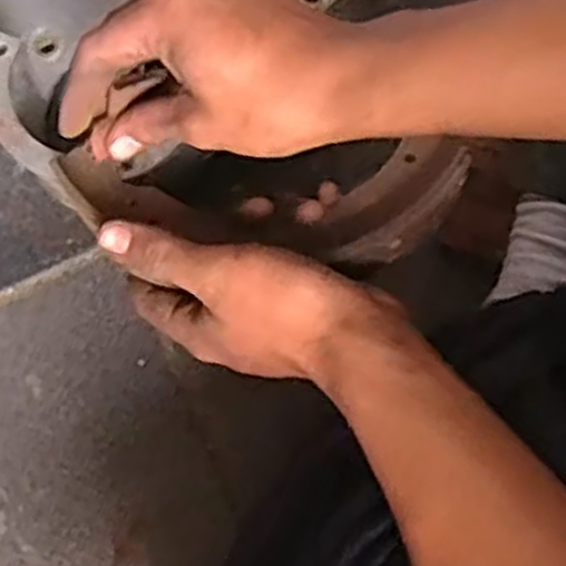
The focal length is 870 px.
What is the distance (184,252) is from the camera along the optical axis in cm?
40.2

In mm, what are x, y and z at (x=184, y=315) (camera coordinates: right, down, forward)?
(-48, 15, 431)

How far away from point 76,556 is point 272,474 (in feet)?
0.384

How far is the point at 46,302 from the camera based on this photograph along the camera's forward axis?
53.0 centimetres

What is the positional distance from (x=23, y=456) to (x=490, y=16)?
14.09 inches

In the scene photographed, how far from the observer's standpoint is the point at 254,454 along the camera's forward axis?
20.42 inches

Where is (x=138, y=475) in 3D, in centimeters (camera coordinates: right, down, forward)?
(-8.2, 10.8, 51.6)

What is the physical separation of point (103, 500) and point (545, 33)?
0.355m

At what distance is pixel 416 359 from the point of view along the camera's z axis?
1.202 ft

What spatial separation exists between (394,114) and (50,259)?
0.266 meters

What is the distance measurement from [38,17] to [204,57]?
0.810 ft

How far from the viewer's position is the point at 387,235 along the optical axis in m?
0.424

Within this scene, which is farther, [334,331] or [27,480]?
[27,480]

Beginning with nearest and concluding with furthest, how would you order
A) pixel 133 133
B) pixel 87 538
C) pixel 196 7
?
1. pixel 196 7
2. pixel 133 133
3. pixel 87 538

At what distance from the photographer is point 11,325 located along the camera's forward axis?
1.728 feet

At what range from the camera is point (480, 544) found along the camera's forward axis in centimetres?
31.9

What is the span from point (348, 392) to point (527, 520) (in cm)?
8.7

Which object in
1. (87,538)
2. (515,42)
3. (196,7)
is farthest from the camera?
(87,538)

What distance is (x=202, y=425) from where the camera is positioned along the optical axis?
520 mm

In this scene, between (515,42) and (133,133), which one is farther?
(133,133)

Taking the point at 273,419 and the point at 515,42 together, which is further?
the point at 273,419

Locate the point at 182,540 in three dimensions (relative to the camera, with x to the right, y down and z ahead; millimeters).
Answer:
(-56, 143, 509)

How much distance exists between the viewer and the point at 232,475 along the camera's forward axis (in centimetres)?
51.6
